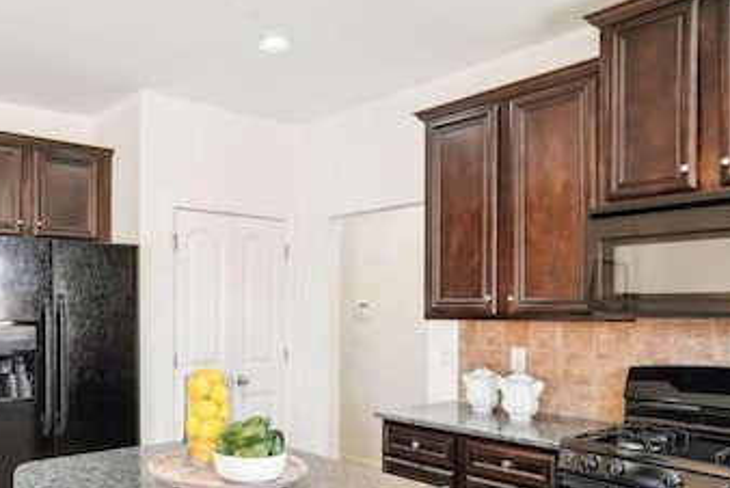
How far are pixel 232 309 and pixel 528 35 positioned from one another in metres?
2.29

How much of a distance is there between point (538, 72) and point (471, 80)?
0.40 meters

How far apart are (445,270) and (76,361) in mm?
2021

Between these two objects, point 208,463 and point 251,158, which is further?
point 251,158

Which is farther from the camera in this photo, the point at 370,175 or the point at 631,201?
the point at 370,175

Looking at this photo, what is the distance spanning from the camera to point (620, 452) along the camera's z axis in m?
2.46

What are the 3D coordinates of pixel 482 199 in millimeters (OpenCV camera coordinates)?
(532, -197, 3333)

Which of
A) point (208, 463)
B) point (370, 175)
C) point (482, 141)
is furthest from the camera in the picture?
point (370, 175)

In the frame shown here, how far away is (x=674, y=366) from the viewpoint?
9.80ft

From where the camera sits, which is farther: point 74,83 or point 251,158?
point 251,158

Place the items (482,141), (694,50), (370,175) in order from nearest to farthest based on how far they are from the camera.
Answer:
(694,50) < (482,141) < (370,175)

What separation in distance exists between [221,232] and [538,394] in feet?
7.07

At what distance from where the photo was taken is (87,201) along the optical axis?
4.00 m

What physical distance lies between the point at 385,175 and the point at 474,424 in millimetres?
1763

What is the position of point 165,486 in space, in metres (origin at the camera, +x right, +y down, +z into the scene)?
(-0.54, 0.66, 1.65)

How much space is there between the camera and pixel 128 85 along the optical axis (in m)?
3.77

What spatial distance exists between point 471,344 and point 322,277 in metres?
1.32

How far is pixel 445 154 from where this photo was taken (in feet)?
11.5

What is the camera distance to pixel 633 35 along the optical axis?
284 centimetres

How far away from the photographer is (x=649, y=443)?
2526mm

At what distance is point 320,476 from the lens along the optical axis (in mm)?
1881

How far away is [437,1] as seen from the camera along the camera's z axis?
9.93 ft

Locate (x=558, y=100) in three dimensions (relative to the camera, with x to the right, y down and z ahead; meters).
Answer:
(0.80, -0.60, 3.12)
